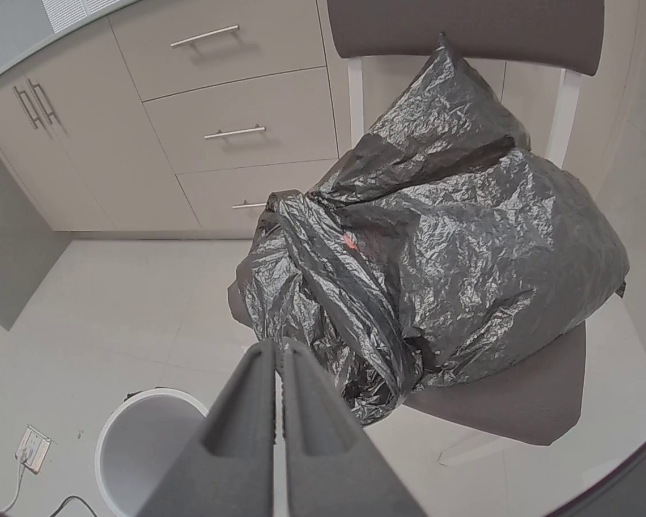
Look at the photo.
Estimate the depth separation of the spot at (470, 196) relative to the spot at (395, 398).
0.049 m
